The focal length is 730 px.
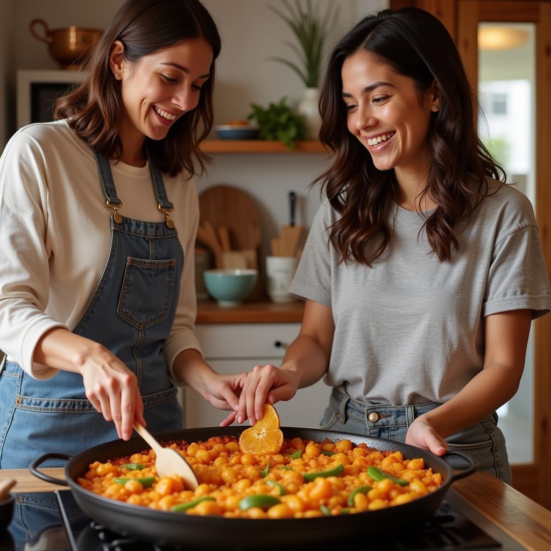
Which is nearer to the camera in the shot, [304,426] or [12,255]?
[12,255]

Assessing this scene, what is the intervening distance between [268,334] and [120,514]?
2.11m

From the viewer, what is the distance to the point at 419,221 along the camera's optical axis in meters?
1.68

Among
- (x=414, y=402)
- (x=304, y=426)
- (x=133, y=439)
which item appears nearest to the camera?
(x=133, y=439)

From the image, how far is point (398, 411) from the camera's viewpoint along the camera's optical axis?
61.7 inches

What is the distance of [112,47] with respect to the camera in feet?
5.25

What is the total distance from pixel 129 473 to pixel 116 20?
1.00 m

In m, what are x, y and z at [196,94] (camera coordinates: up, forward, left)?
(0.41, 1.63, 0.18)

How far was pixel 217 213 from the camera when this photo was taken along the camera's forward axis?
3529mm

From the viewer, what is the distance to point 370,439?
1.31 m

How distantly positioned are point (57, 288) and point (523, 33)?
2645 mm

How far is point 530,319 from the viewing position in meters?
1.57

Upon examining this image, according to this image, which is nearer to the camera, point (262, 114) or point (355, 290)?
point (355, 290)

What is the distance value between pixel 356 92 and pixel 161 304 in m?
0.66

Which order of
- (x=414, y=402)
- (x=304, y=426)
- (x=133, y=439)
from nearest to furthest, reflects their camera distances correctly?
(x=133, y=439) → (x=414, y=402) → (x=304, y=426)

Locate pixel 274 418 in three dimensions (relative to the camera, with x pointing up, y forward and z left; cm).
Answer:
(-27, 136, 0)

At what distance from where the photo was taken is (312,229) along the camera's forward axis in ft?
6.01

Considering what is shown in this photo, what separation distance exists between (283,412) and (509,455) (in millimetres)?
1174

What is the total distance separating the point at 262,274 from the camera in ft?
11.8

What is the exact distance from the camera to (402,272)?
1.65m

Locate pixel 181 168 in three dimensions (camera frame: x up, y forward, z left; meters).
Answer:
(0.27, 1.81, 0.24)

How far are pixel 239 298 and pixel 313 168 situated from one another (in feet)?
2.66
